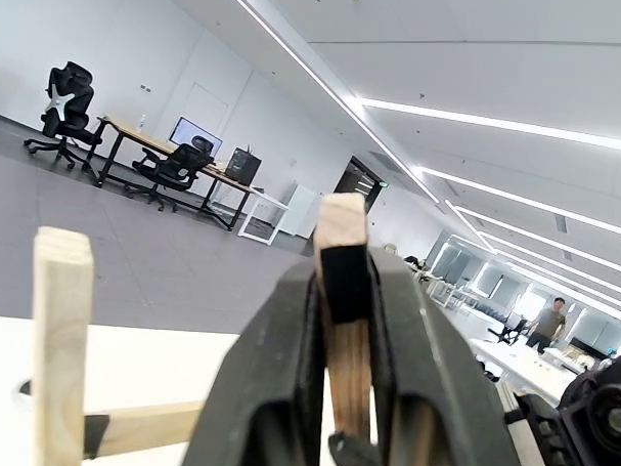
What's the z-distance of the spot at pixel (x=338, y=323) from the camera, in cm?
around 7.7 cm
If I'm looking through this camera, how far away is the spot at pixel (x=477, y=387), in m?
around 0.050 m
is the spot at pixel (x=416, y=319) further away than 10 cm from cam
no
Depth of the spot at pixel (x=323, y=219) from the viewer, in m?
around 0.083 m
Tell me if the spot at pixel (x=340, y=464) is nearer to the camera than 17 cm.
yes
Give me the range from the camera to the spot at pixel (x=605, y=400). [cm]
around 11.9 cm
